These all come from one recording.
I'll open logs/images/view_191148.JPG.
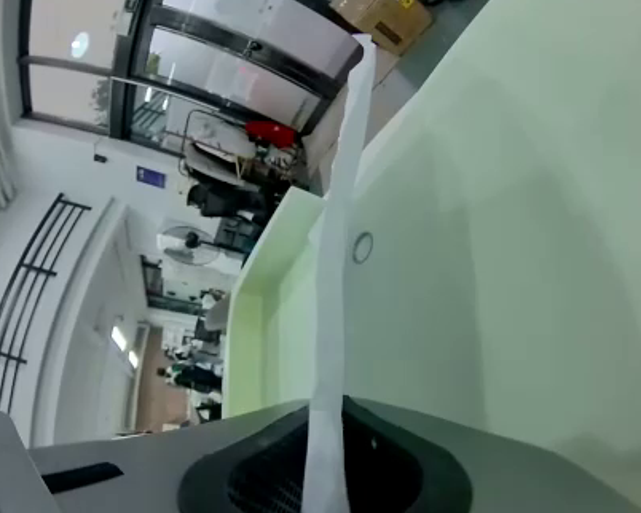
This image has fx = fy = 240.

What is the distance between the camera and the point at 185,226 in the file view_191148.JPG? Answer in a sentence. From where the picture was taken, the point at 185,226 in the file view_191148.JPG is about 3.92 m away.
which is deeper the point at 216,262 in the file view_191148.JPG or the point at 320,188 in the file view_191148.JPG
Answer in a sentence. Given the point at 216,262 in the file view_191148.JPG and the point at 320,188 in the file view_191148.JPG, the farther one from the lens is the point at 216,262 in the file view_191148.JPG.
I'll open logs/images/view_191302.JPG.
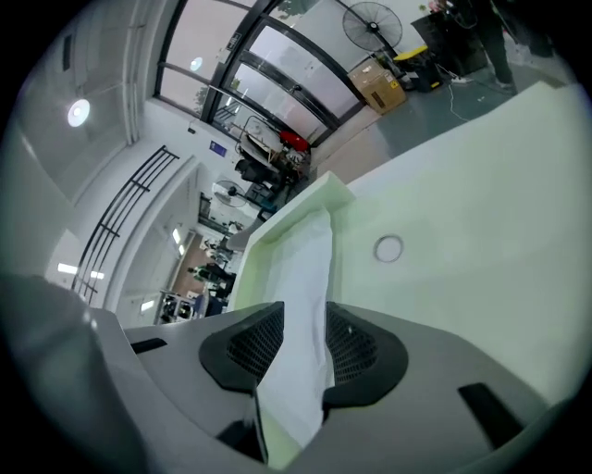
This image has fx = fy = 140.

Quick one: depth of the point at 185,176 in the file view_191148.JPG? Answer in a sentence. Seen from the camera, the point at 185,176 in the file view_191148.JPG lies at a depth of 3.15 m.
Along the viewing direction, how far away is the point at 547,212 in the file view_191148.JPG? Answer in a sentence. The range from the camera to the point at 547,212 in the file view_191148.JPG is 0.09 m.
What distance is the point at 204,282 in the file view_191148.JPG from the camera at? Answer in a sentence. The estimated depth of the point at 204,282 in the file view_191148.JPG from the camera is 4.60 m.
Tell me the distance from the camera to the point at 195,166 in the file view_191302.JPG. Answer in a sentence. The camera sees the point at 195,166 in the file view_191302.JPG at a depth of 2.98 m.
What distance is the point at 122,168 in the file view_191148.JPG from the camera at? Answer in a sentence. The distance between the lens and the point at 122,168 in the file view_191148.JPG is 2.90 m.
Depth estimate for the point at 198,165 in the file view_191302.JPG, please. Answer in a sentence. In camera coordinates, the point at 198,165 in the file view_191302.JPG has a depth of 3.09 m.
